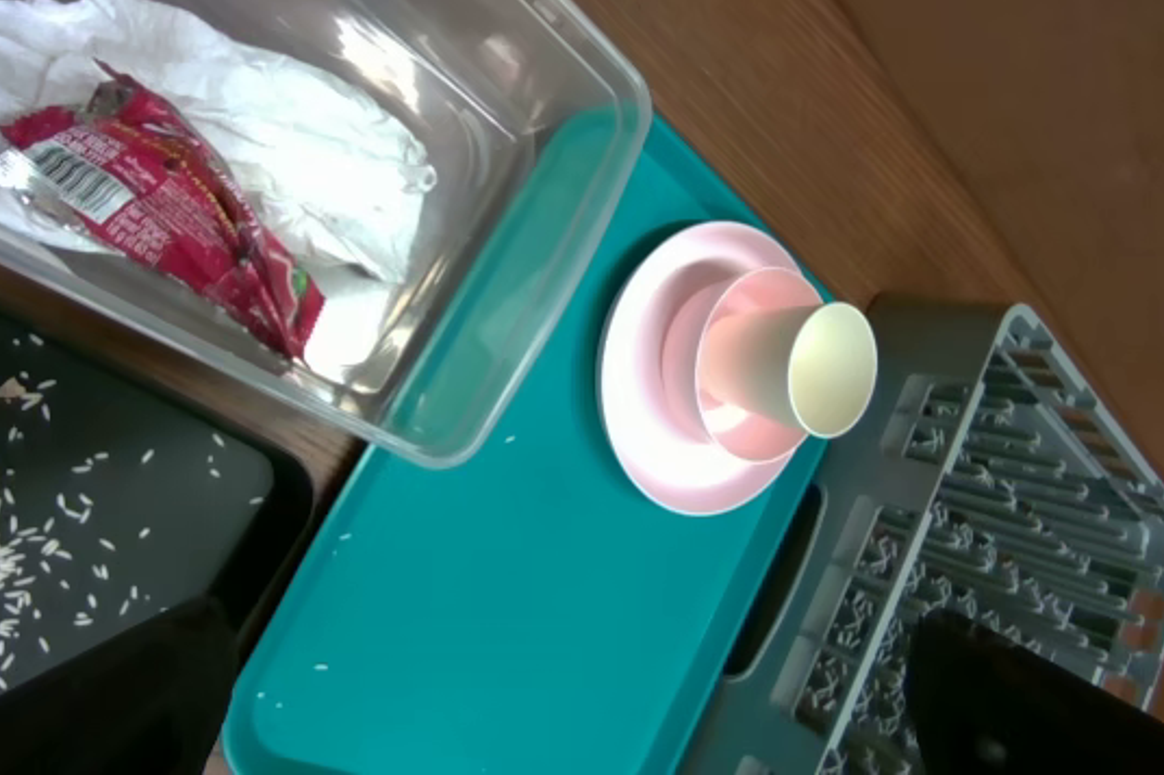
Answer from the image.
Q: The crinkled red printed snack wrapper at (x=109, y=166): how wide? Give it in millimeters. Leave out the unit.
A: 51
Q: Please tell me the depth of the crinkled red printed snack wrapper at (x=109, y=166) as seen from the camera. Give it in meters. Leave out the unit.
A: 0.241
